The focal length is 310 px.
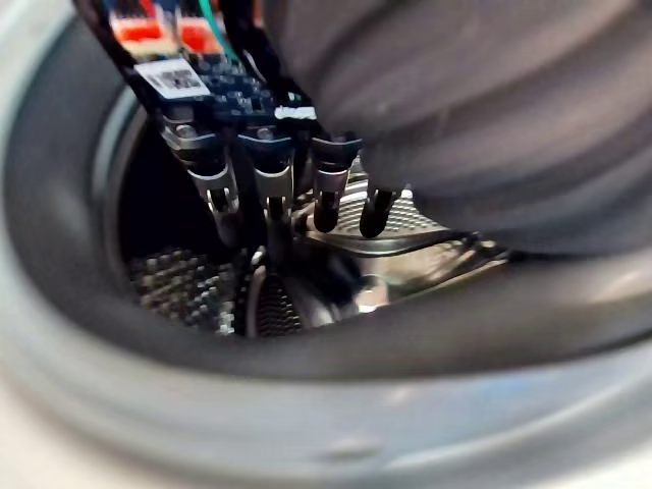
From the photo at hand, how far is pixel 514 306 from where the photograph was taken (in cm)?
6.1

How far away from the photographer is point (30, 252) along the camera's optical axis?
0.061m

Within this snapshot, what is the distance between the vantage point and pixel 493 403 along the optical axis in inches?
1.88

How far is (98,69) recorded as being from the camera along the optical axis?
0.102m

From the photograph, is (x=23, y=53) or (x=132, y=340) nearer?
(x=132, y=340)

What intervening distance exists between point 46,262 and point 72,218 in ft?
0.060

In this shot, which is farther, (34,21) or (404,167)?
(34,21)

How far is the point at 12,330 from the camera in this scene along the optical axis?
0.052 metres

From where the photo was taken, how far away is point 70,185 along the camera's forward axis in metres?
0.081

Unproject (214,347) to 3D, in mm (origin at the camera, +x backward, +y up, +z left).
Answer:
(-61, -19, 24)

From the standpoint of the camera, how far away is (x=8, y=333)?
5.2cm

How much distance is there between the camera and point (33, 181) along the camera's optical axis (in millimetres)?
72

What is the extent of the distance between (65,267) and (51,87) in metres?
0.074

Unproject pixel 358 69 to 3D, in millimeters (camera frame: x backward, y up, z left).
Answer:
(-63, 38, -5)

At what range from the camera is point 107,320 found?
60 mm

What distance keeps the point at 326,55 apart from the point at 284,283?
0.265 ft

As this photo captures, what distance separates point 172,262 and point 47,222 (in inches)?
2.01

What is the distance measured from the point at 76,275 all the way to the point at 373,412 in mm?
68

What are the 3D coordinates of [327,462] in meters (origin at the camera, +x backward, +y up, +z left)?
(-0.044, -0.030, 0.001)

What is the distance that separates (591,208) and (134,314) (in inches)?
3.61
